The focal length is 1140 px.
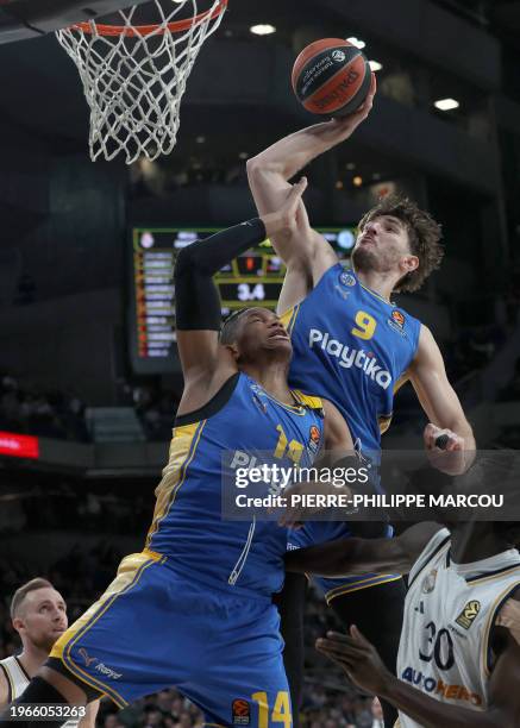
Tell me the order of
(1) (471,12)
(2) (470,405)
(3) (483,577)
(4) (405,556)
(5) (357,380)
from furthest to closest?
1. (1) (471,12)
2. (2) (470,405)
3. (5) (357,380)
4. (4) (405,556)
5. (3) (483,577)

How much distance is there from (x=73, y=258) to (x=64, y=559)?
6.55 meters

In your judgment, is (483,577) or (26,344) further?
(26,344)

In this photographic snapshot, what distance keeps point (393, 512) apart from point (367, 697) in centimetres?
1019

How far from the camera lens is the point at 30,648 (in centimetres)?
522

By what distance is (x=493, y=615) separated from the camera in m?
2.94

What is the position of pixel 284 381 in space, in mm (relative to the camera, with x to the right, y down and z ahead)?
(88, 61, 4043)

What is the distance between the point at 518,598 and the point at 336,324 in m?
1.69

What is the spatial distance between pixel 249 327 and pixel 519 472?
1083 millimetres

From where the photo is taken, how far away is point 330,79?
456 cm

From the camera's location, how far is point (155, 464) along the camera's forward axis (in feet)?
57.3

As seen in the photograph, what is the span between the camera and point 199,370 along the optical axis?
12.5ft

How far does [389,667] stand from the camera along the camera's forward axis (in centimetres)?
404

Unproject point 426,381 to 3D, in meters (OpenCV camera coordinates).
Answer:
(0.67, 0.07, 4.60)

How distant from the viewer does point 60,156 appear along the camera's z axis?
21438 mm

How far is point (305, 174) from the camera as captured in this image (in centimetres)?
1956

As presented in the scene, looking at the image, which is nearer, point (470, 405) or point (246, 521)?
point (246, 521)

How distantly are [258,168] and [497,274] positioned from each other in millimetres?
17305

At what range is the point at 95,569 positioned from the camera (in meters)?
16.9

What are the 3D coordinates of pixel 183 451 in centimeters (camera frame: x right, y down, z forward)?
(-25, 29, 375)

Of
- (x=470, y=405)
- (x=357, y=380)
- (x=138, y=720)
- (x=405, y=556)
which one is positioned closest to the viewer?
(x=405, y=556)

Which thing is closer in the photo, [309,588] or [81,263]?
[309,588]

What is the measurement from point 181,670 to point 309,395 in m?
1.15
